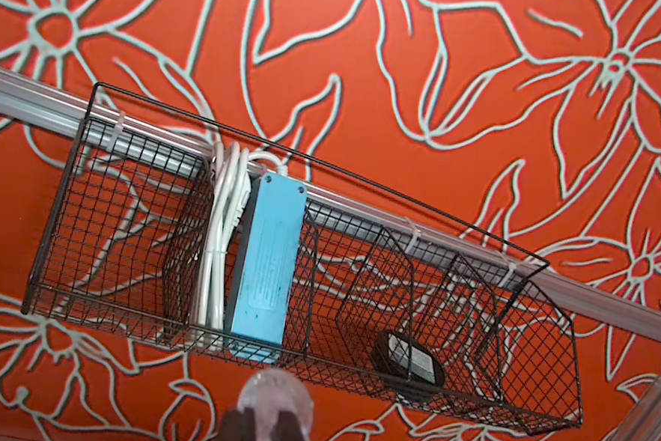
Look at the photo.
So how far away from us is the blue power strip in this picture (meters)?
About 0.476 meters.
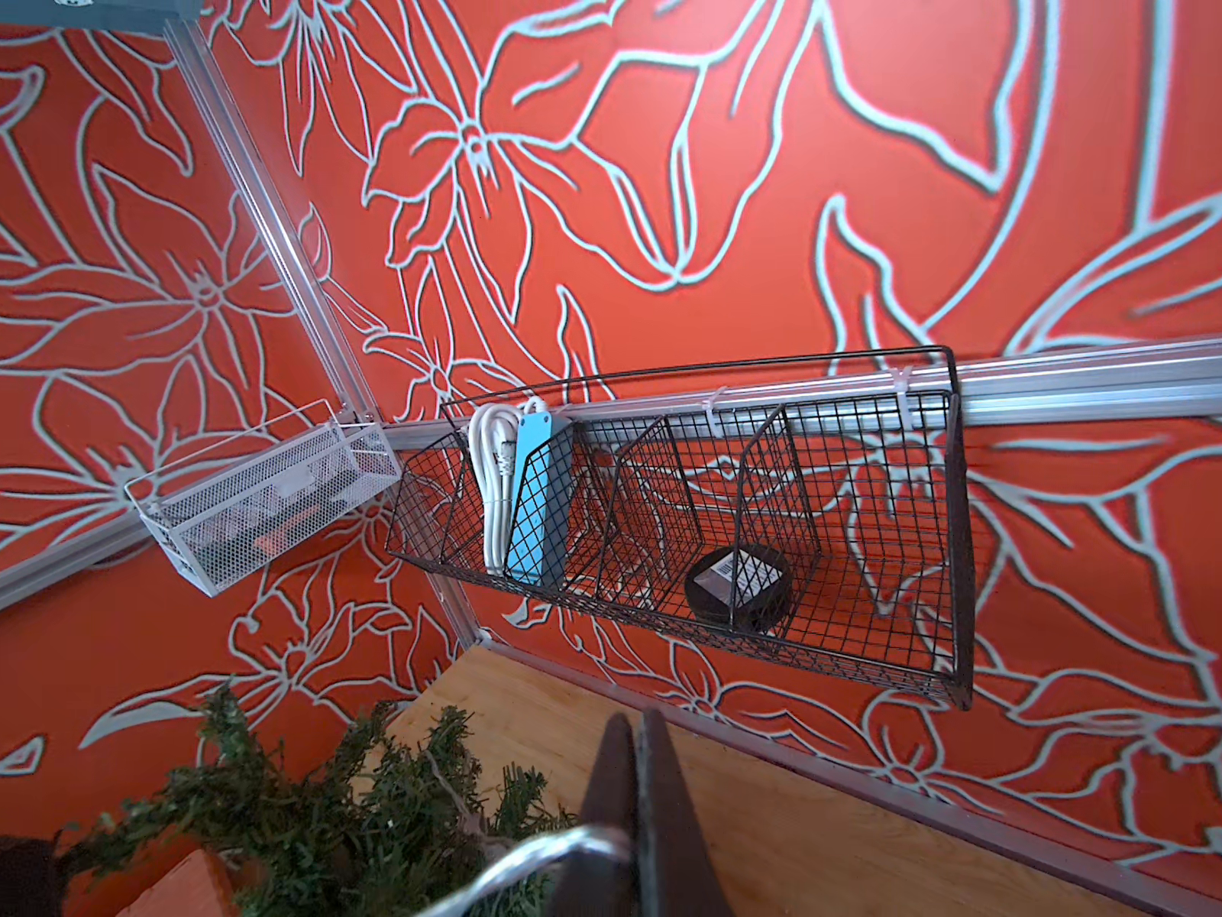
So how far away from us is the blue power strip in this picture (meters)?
About 0.480 meters.
